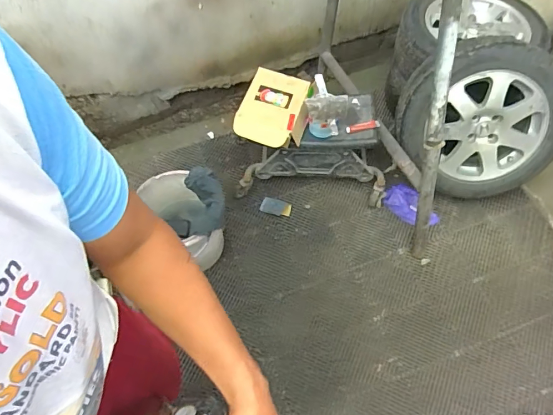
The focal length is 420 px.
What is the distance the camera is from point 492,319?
1469 millimetres

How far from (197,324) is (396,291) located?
1209 mm

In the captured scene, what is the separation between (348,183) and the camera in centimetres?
171.7

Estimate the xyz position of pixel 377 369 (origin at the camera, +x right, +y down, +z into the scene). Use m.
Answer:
(0.341, 0.548, 1.408)

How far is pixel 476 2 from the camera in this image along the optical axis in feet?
5.774

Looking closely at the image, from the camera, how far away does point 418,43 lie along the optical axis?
5.207 feet

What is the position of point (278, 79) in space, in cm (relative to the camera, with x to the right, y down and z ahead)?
(0.9, -46.5, 151.2)

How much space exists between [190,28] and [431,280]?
1.399 meters

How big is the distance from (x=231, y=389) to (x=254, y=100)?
1144 millimetres

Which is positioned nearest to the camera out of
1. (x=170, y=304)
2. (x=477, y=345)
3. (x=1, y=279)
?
(x=1, y=279)

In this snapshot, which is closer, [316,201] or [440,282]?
[440,282]

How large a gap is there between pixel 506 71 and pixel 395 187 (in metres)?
0.552

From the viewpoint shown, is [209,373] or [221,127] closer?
[209,373]

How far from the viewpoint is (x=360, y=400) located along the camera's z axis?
1.365 meters

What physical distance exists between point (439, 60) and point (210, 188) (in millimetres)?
801

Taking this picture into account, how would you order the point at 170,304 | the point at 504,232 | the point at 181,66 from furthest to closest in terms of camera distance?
the point at 181,66 → the point at 504,232 → the point at 170,304

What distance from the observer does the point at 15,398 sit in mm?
316

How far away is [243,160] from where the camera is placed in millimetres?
1810

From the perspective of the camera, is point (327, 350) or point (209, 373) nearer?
point (209, 373)

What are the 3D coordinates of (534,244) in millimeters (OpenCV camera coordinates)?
(993, 144, 1601)

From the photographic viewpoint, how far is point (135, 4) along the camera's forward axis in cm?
154.7

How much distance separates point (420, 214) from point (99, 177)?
1273mm

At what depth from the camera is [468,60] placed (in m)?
1.359
